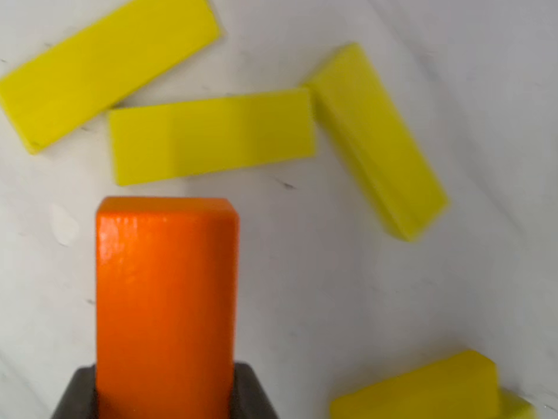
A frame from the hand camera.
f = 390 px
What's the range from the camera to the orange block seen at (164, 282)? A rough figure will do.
3 in
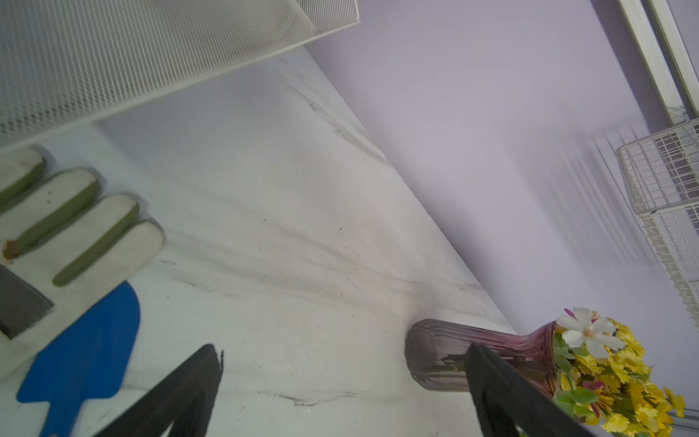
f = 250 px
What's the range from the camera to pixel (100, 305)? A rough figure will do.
9 in
